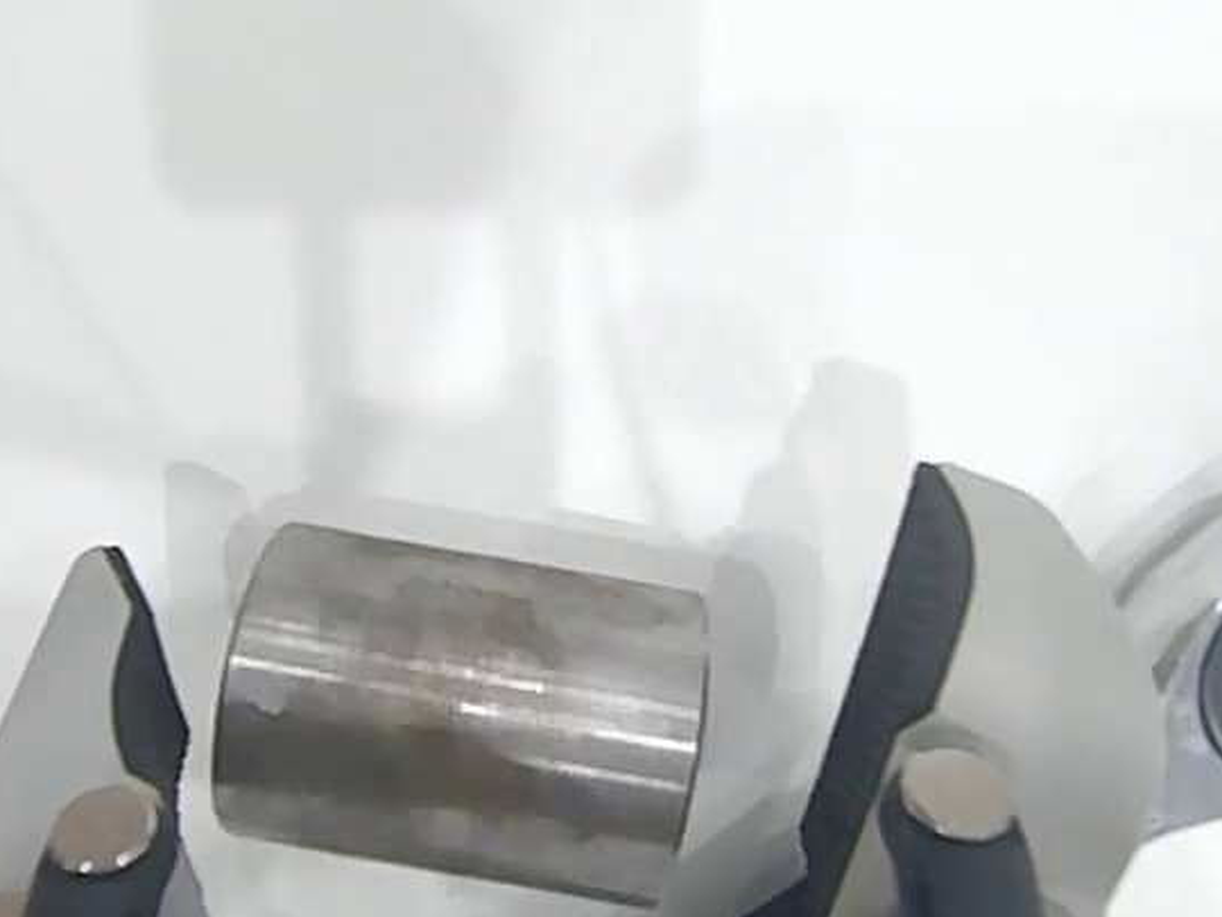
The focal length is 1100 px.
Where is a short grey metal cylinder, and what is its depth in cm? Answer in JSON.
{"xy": [435, 709], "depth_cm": 11.7}
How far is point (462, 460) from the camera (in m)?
0.142
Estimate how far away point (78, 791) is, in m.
0.092
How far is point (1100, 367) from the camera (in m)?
0.135
